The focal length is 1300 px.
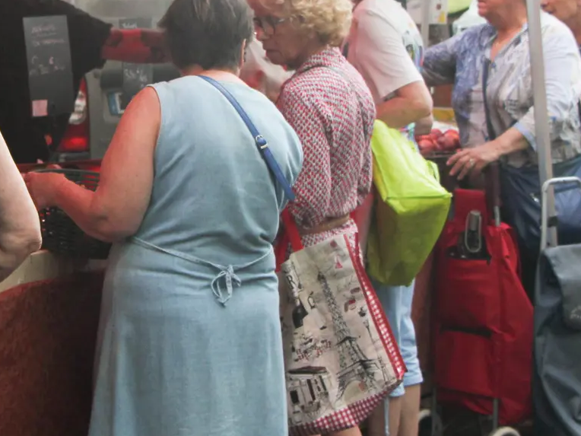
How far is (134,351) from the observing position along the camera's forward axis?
331 centimetres

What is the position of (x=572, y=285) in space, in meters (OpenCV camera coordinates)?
(1.00, 0.24, 4.85)

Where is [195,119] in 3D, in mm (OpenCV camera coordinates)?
(-236, -245, 3228)

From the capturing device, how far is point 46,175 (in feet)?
11.2

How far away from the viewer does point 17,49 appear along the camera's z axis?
15.5ft

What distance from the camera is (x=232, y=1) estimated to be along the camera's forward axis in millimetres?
3361

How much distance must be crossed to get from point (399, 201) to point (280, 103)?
2.18 ft

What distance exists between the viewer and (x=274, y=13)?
387 cm

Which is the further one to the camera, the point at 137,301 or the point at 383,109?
the point at 383,109

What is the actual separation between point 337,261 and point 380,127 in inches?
30.2

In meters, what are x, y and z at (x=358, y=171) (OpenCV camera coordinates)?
(0.20, -0.14, 3.95)

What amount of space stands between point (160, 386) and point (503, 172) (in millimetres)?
2381

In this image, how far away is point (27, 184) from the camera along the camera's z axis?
3549mm

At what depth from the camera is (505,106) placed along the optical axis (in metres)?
5.31

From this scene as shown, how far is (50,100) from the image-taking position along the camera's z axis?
481cm

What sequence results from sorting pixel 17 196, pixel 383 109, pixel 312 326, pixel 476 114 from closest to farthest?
pixel 17 196 < pixel 312 326 < pixel 383 109 < pixel 476 114

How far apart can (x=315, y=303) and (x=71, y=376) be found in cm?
75

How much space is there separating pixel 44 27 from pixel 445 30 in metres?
7.76

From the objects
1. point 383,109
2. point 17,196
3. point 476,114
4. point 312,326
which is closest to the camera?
point 17,196

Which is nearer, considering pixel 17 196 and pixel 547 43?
pixel 17 196

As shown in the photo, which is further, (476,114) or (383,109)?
(476,114)

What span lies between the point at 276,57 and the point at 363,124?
33cm

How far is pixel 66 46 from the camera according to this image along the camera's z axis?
4779mm
